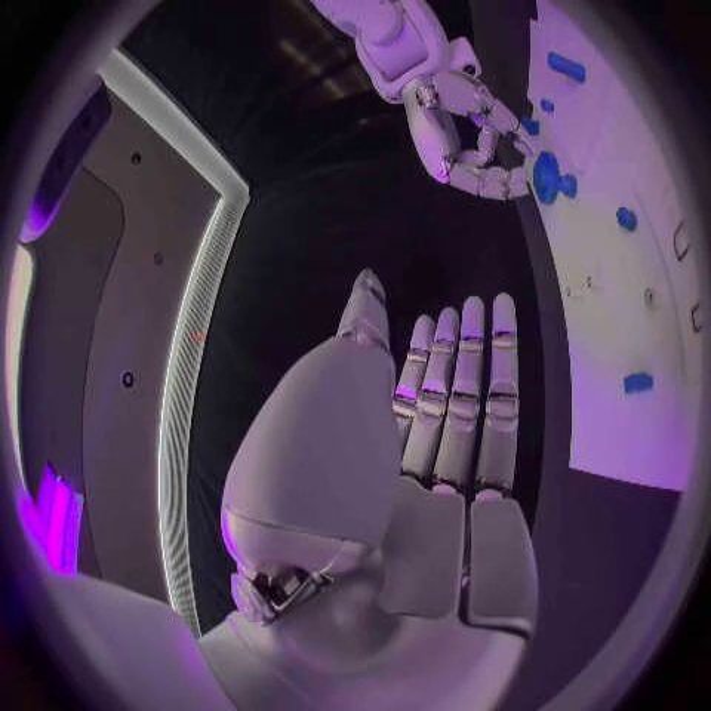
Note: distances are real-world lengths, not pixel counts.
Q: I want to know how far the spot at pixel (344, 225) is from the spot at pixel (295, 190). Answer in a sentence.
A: The 3D distance between the spot at pixel (344, 225) and the spot at pixel (295, 190) comes to 586 mm.
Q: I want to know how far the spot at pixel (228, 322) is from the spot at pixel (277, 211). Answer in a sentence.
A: The 3D distance between the spot at pixel (228, 322) and the spot at pixel (277, 211) comes to 645 mm.
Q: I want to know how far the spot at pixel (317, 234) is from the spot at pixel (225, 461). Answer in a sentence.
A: The 3D distance between the spot at pixel (317, 234) and the spot at pixel (225, 461) comes to 947 mm.
